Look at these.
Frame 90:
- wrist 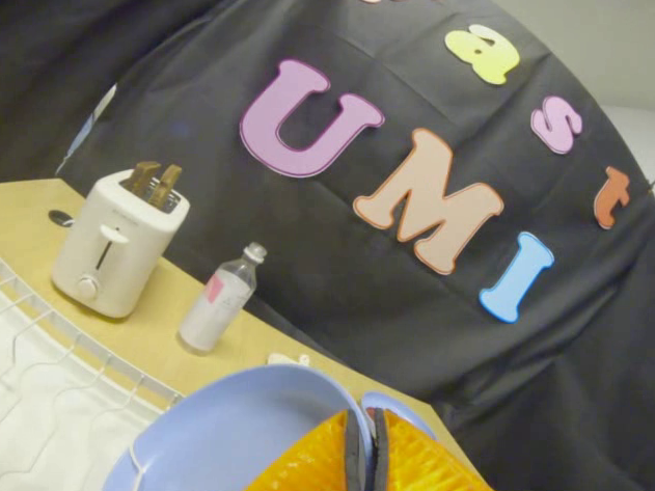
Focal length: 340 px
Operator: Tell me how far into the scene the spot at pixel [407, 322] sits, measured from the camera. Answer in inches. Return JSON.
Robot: {"answer_in": 34.9}
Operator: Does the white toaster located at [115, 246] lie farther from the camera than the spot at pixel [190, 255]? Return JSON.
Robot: {"answer": false}
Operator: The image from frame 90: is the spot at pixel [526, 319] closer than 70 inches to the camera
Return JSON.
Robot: {"answer": true}
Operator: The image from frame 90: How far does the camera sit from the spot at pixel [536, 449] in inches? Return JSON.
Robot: {"answer_in": 29.4}
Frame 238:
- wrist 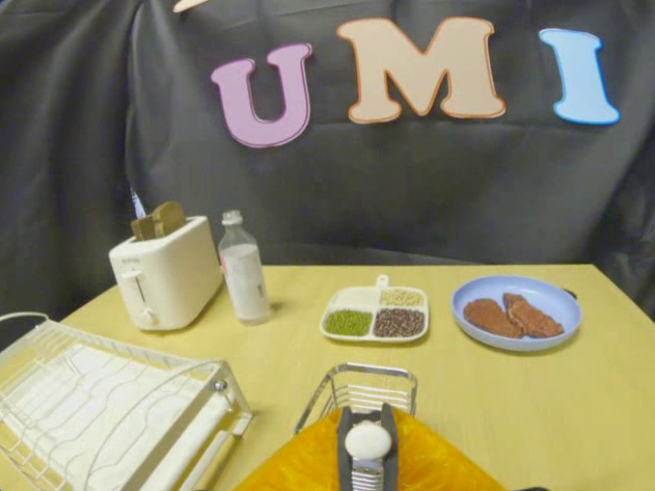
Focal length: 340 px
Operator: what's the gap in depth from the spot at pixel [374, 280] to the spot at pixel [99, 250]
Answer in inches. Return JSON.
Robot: {"answer_in": 14.1}
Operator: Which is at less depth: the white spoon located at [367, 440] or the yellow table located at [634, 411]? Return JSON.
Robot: {"answer": "white spoon"}
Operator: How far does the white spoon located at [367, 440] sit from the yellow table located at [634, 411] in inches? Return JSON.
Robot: {"answer_in": 13.5}
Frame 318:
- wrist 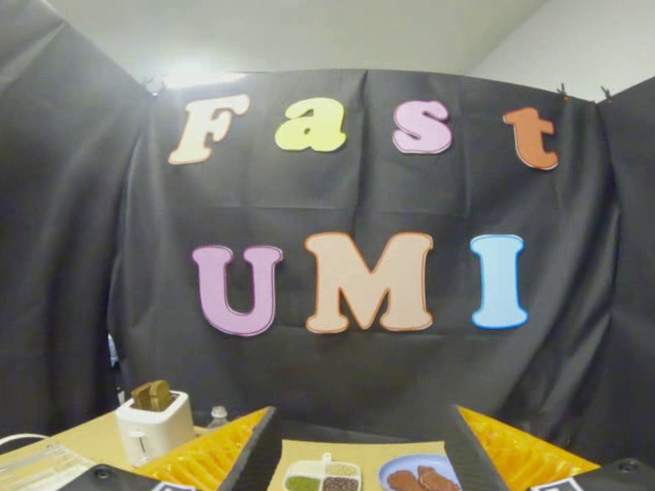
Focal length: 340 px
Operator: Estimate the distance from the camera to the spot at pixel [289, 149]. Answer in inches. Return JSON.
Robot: {"answer_in": 44.0}
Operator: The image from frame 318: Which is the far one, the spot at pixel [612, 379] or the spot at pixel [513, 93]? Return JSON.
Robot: {"answer": "spot at pixel [513, 93]"}
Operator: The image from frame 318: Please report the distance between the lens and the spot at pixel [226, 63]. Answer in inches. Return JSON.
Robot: {"answer_in": 86.4}
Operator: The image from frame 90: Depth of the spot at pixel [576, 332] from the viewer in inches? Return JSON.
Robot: {"answer_in": 37.2}
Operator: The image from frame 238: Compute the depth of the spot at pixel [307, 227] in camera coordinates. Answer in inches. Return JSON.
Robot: {"answer_in": 34.3}
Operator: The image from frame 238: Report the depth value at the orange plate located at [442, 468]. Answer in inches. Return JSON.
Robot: {"answer_in": 3.1}
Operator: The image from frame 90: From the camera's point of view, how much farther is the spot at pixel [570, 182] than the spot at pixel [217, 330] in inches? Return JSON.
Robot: {"answer_in": 18.4}
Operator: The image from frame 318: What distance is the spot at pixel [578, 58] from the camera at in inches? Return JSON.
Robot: {"answer_in": 42.9}
